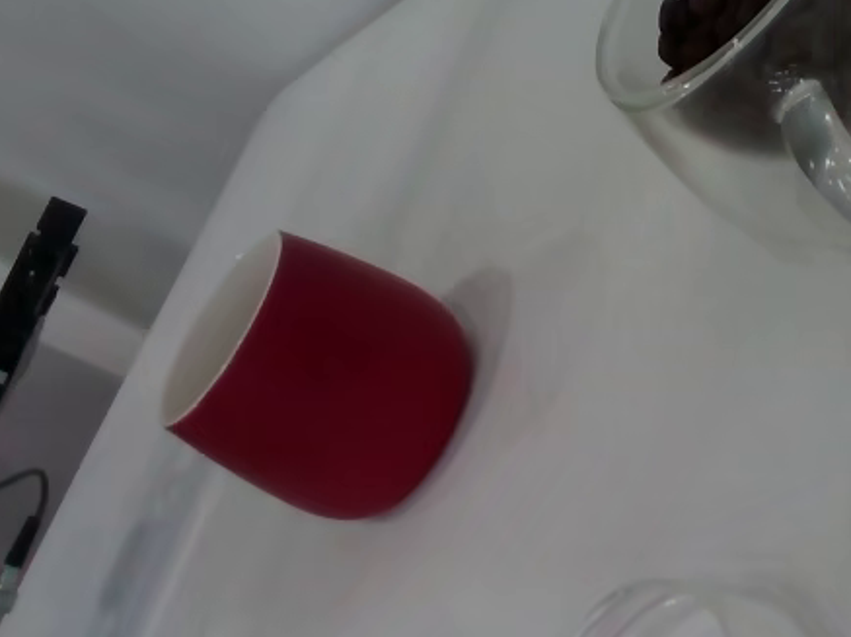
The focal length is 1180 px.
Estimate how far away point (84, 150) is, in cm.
127.4
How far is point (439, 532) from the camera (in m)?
0.403
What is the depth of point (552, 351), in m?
0.405
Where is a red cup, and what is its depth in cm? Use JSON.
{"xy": [320, 376], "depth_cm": 40.2}
